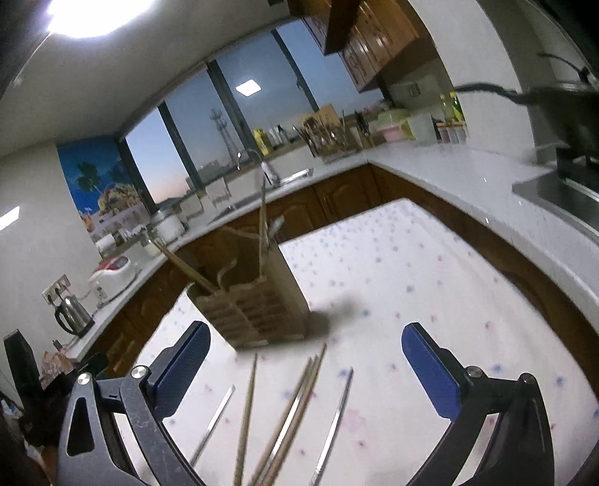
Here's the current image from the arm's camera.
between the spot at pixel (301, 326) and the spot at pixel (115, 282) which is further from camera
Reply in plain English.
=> It's the spot at pixel (115, 282).
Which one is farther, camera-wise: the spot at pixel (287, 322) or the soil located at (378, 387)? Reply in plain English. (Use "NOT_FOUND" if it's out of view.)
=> NOT_FOUND
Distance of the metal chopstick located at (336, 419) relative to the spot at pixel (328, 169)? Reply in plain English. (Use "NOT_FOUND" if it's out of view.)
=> That's roughly 1.349 m.
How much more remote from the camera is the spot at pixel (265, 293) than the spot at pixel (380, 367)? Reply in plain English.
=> Roughly 0.064 m.
